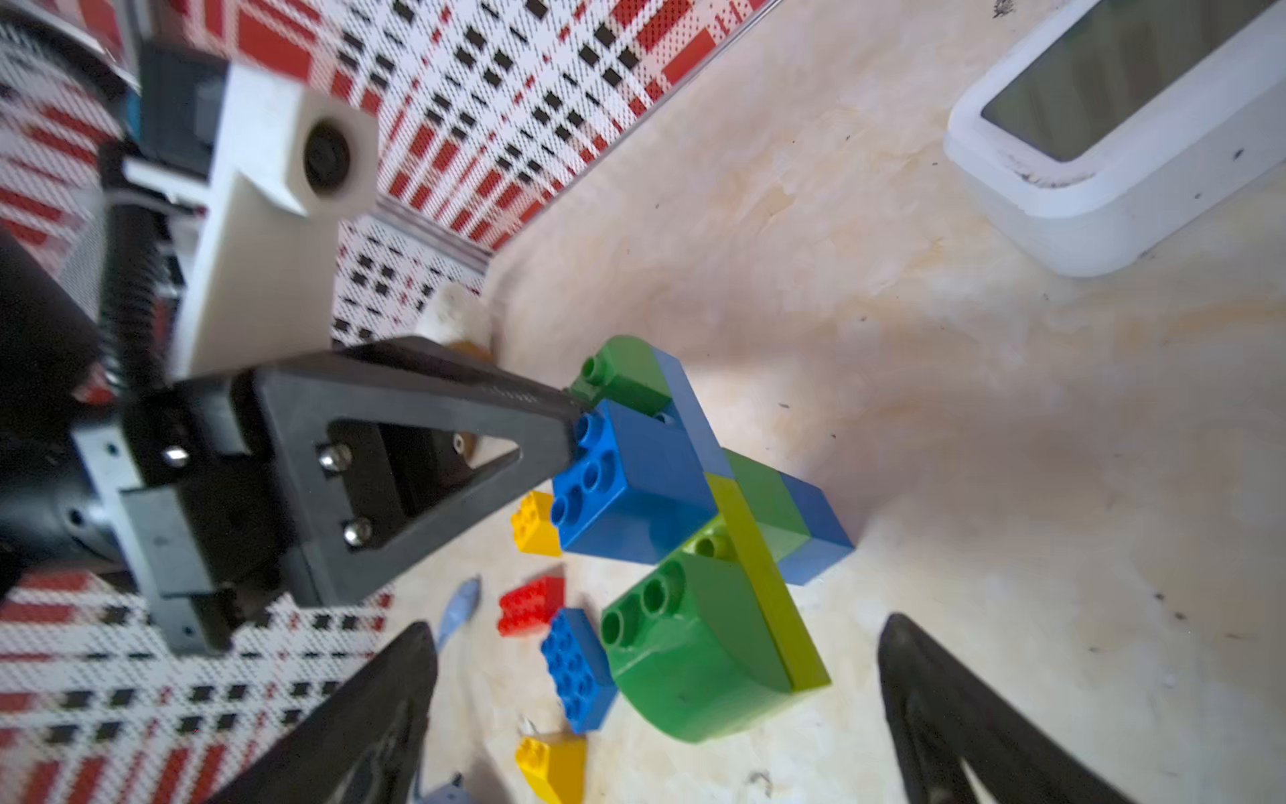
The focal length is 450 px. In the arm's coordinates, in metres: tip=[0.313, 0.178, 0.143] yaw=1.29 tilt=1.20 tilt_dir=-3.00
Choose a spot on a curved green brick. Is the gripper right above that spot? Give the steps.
Curved green brick: at (694, 661)
Going straight down, the gripper lands at: (688, 655)
Error right in the image ≈ -0.001 m
Error up in the image ≈ -0.001 m
Image right, in the arm's axes = (cos(yaw), sin(yaw)) = (cos(1.29), sin(1.29)) = (0.277, 0.961)
Image up, in the arm's axes = (-sin(yaw), cos(yaw)) = (-0.961, 0.277)
Move = error right × image right + error up × image up = -0.001 × (0.277, 0.961) + (-0.001) × (-0.961, 0.277) = (0.001, -0.001) m
Target = tip + move = (0.313, 0.178) + (0.001, -0.001) = (0.314, 0.177) m
Length of the move = √(0.001² + (-0.001)²) = 0.001 m
Lined up (within 0.02 m)? 0.001 < 0.02, so yes
